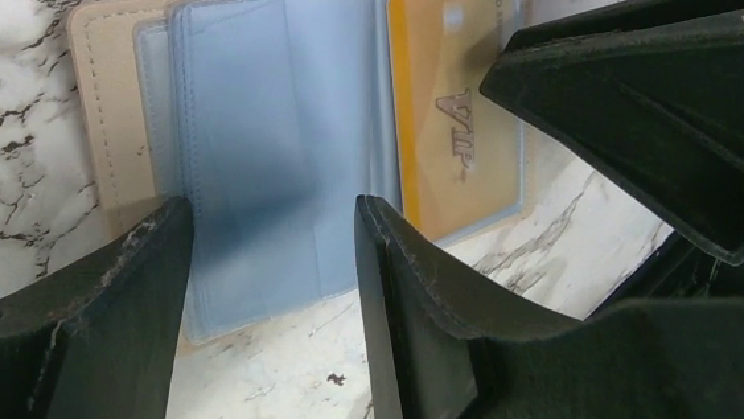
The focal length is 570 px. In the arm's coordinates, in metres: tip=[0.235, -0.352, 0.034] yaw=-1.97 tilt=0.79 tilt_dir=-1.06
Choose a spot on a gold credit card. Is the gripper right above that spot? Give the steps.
Gold credit card: at (456, 132)
Where the gripper would land: (253, 193)
Gap right in the picture ≈ 0.076 m
Gap up in the picture ≈ 0.007 m
Picture right, in the arm's axes = (cos(yaw), sin(yaw)) = (cos(-1.97), sin(-1.97)) = (-0.389, -0.921)
Picture up, in the arm's axes = (-sin(yaw), cos(yaw)) = (0.921, -0.389)
Move = gap right * picture right + gap up * picture up = 0.076 * (-0.389, -0.921) + 0.007 * (0.921, -0.389) = (-0.023, -0.073) m
Target = tip + move = (0.235, -0.352) + (-0.023, -0.073) = (0.212, -0.425) m
Distance to move = sqrt((-0.023)^2 + (-0.073)^2) = 0.077 m
Lined up (within 0.02 m)? 0.077 >= 0.02, so no
